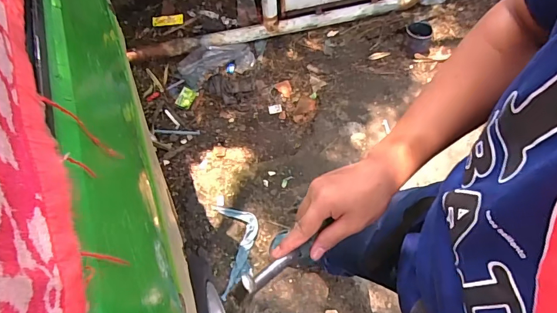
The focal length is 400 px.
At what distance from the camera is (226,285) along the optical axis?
4.073 ft

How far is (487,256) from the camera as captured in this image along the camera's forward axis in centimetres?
29.7

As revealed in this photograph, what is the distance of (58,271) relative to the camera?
0.309m

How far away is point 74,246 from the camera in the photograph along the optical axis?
335 mm

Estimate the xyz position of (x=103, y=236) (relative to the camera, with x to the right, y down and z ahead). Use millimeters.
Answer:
(-173, 80, 392)

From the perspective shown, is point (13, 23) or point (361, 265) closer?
point (13, 23)

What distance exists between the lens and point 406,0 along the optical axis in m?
1.615

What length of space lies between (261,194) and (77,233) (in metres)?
1.005

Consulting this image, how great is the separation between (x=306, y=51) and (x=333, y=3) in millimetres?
213

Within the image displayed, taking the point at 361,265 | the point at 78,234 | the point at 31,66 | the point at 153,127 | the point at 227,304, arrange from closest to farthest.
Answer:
the point at 78,234, the point at 31,66, the point at 361,265, the point at 227,304, the point at 153,127

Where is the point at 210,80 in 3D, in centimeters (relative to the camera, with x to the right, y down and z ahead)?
(-26.2, -29.2, 152.0)

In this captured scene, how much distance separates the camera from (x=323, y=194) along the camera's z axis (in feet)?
1.422

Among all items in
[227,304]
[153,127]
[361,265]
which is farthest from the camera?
[153,127]

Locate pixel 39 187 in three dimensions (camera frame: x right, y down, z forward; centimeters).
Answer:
(-20.3, 2.6, 33.2)

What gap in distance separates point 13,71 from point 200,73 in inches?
46.69

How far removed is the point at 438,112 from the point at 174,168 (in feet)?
3.643

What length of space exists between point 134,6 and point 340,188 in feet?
4.826

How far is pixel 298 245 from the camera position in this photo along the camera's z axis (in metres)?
0.432

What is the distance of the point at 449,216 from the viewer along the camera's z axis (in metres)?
0.341

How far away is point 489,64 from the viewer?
402 mm

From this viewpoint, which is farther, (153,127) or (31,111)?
(153,127)

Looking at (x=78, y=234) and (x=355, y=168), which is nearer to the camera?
(x=78, y=234)
